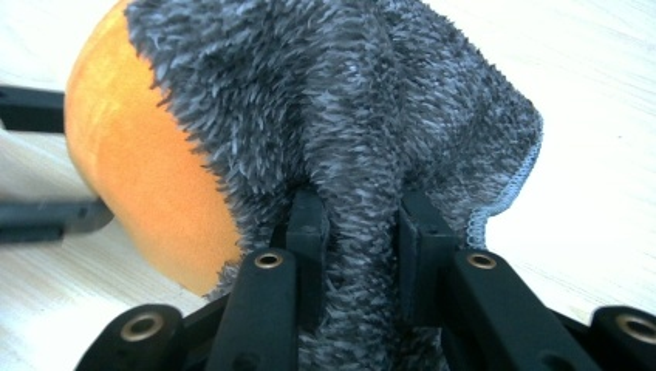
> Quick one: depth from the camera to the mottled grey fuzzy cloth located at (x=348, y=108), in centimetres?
Roughly 8.3 centimetres from the viewpoint.
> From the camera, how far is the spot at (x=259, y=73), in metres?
0.077 metres.
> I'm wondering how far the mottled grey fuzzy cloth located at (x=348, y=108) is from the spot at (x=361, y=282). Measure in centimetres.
The distance is about 4.3 centimetres.
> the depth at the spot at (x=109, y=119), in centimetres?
8.6 centimetres or so.
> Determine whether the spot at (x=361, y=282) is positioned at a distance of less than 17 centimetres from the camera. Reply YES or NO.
YES
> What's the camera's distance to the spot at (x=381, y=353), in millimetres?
83 millimetres from the camera.
